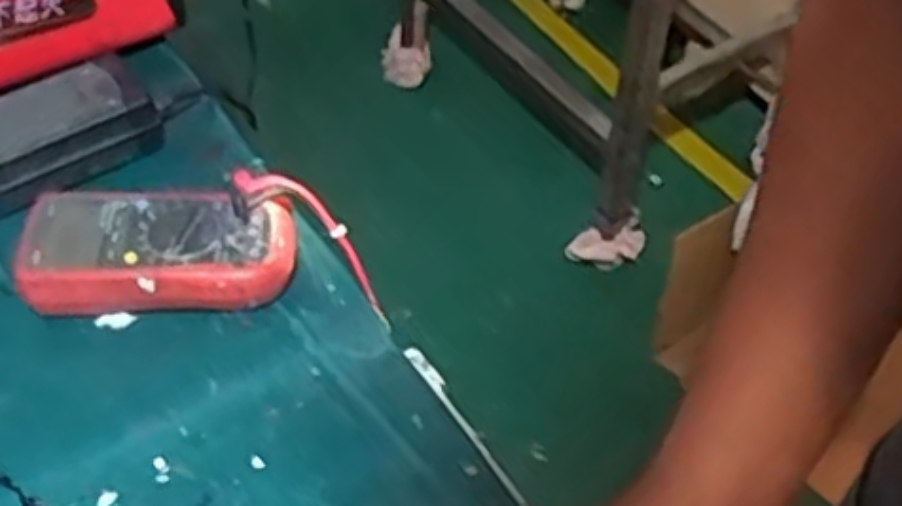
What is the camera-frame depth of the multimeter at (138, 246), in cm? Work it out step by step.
Opposite edges: (14, 254), (297, 254)
Actual size across the view ≈ 18.8 cm
Size in pixels = 297 - 14 = 283 px
Focal length ≈ 1120 px
Depth = focal length * actual size / size in pixels = 1120 * 18.8 / 283 = 74.4 cm
